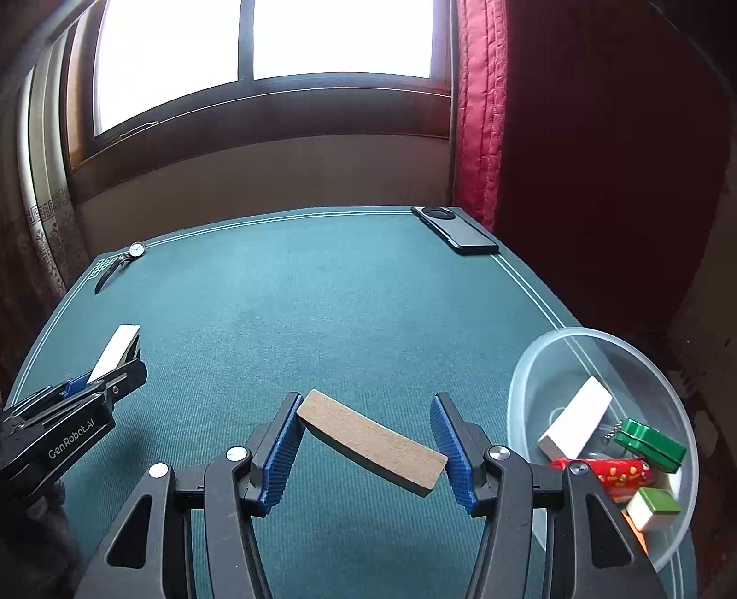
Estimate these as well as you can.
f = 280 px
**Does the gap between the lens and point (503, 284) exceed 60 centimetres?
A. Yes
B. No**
B

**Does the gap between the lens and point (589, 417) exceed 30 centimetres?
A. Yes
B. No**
B

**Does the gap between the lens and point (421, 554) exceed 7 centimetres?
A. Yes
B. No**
A

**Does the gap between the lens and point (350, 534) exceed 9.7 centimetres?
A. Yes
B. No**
A

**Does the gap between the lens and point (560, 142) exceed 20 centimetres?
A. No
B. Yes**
B

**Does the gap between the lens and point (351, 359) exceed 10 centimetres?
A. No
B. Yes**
B

